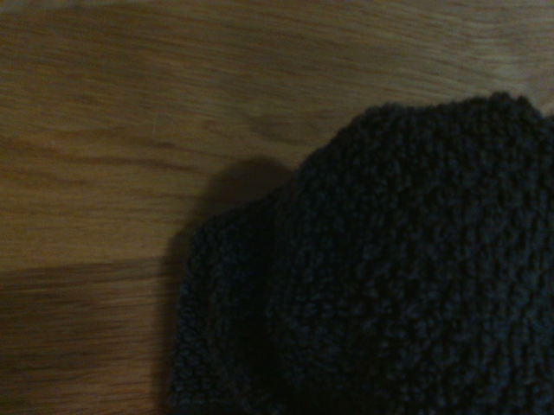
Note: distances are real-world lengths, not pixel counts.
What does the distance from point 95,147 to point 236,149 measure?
53 mm

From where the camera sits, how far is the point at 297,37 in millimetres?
208

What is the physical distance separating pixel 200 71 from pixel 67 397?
0.422 ft

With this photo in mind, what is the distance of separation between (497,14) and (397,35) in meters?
0.041

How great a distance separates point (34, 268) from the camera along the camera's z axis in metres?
0.192

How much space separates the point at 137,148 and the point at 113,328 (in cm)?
6.7

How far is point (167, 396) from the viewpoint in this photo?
7.28 inches

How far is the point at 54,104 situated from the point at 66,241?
53mm

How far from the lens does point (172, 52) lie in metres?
0.206

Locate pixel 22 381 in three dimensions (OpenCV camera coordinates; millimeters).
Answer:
(-89, 63, 185)

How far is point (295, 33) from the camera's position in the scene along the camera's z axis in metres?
0.208

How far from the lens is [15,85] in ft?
0.667

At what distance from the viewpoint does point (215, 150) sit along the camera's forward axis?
20.0 centimetres

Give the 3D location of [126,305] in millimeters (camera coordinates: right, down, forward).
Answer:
(-55, 37, 190)

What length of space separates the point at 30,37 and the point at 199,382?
0.479ft

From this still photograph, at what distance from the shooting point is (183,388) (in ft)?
0.575

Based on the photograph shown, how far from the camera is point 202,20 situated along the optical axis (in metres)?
0.209

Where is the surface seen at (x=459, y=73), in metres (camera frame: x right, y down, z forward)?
(0.071, -0.051, 0.207)
